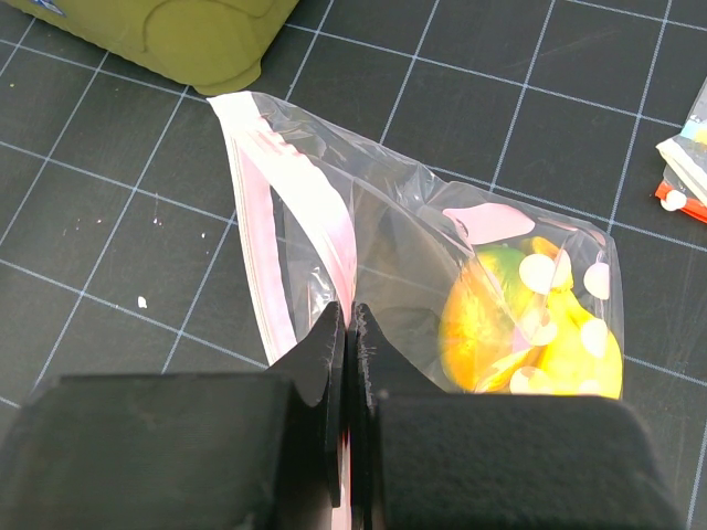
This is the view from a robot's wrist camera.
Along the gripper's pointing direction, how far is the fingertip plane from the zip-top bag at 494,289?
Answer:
0.101 m
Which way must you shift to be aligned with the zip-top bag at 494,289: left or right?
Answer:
right
